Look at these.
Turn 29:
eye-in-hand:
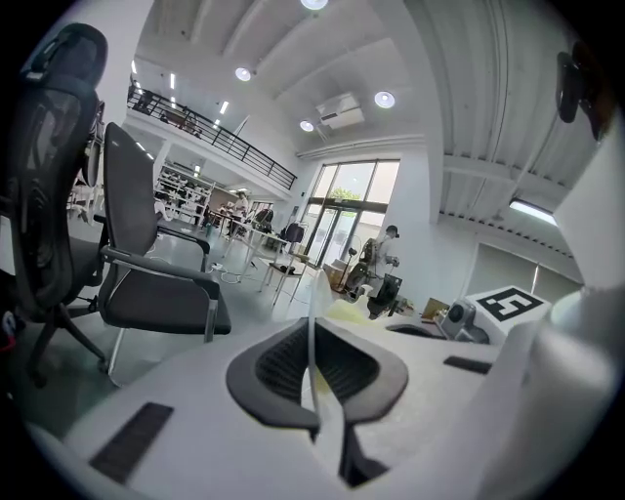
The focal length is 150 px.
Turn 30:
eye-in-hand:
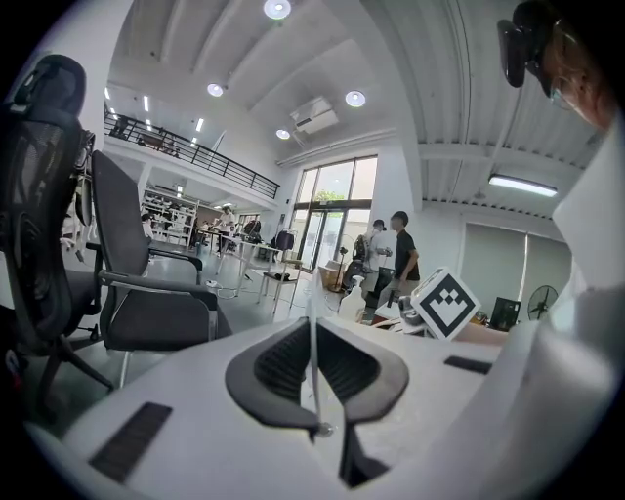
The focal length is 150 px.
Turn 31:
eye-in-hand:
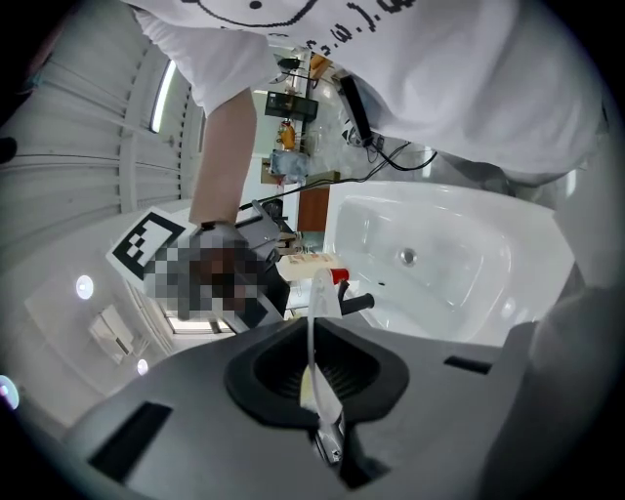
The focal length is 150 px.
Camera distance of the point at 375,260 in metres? 0.53 meters
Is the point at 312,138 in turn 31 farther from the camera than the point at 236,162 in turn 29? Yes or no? no
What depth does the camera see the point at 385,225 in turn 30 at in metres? 3.62 meters
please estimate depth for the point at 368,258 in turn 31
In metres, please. 0.55 meters
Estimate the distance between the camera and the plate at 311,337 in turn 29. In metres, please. 0.09 meters
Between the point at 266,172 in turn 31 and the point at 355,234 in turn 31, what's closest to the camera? the point at 355,234 in turn 31
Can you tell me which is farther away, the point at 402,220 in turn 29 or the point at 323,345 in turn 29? the point at 402,220 in turn 29
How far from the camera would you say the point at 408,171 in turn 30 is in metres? 1.92 meters
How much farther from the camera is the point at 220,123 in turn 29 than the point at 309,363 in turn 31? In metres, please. 3.56 meters
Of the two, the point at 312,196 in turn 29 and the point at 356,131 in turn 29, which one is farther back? the point at 312,196 in turn 29
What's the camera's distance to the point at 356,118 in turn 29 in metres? 3.69 meters
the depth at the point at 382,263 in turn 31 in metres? 0.50 meters
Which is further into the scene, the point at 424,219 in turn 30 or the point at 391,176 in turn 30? the point at 391,176 in turn 30
